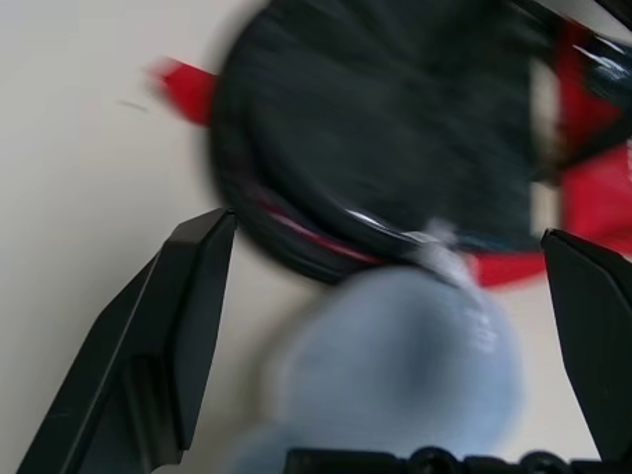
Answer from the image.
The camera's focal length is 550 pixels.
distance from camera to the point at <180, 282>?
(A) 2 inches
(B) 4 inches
B
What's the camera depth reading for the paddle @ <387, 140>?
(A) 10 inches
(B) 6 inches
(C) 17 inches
A
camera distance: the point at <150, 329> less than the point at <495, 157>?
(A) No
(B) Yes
B
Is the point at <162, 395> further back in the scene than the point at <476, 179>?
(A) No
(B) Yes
A
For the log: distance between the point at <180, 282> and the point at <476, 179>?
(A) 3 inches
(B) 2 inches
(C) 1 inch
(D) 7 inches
D
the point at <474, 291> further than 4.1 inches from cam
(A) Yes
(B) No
A
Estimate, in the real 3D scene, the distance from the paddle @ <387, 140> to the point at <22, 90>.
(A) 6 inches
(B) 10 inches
A
